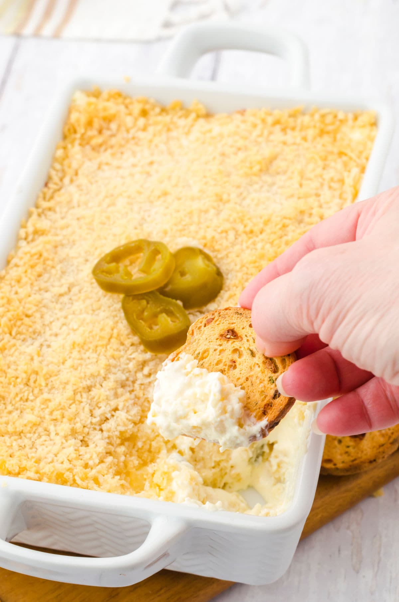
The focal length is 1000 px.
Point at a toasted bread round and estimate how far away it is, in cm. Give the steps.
Position in the image: (240, 361)
Edges: (201, 318), (286, 413)
Apparent size = √((286 - 201)² + (413 - 318)²) = 127 px
Physical size ≈ 4.7 cm
Distance from the camera = focal length × physical size / apparent size = 1000 × 4.7 / 127 = 37.0 cm
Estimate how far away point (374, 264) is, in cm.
30.8
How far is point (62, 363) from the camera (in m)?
0.401
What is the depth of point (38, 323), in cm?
41.3
